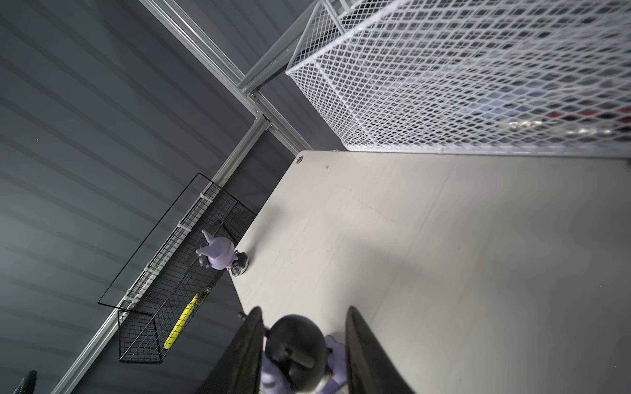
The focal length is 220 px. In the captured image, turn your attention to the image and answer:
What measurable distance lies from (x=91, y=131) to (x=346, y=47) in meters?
0.600

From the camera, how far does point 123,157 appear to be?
515 millimetres

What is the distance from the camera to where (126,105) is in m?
0.504

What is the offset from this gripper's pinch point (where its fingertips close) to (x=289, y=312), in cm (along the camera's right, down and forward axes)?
(-1.1, 4.4, 9.0)

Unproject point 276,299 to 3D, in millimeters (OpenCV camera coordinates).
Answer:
(-25, 93, 204)

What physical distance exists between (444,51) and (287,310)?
0.195 meters

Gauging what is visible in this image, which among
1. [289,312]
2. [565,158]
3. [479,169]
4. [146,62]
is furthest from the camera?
[146,62]

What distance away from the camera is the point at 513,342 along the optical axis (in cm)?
9.0

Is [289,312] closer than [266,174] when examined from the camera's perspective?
Yes

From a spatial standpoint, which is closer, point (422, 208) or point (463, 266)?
point (463, 266)

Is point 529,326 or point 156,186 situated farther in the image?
point 156,186

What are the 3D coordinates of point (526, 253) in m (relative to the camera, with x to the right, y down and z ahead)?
(0.102, 0.027, 0.101)

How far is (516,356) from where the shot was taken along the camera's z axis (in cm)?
8.7

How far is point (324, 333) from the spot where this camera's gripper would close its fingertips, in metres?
0.072

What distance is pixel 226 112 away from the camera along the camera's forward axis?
60.9 cm

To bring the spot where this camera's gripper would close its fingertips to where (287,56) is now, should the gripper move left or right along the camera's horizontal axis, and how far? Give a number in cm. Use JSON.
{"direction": "left", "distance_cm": 2.7}

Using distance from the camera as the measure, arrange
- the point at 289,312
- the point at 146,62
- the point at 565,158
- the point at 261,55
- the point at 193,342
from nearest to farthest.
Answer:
1. the point at 565,158
2. the point at 289,312
3. the point at 261,55
4. the point at 146,62
5. the point at 193,342

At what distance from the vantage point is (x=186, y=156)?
0.577 metres

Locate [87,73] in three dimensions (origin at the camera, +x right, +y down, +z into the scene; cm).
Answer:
(-45.6, -23.5, 46.7)

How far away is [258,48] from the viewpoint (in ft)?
1.462

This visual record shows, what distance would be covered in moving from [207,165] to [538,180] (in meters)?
0.626

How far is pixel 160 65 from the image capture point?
523mm

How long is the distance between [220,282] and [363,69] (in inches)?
27.17

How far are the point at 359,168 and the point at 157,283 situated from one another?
61.1 centimetres

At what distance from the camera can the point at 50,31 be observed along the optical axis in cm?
43.3

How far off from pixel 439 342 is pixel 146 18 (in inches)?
28.35

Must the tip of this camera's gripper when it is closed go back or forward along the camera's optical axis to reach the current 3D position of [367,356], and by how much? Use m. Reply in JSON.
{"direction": "back", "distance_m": 0.025}
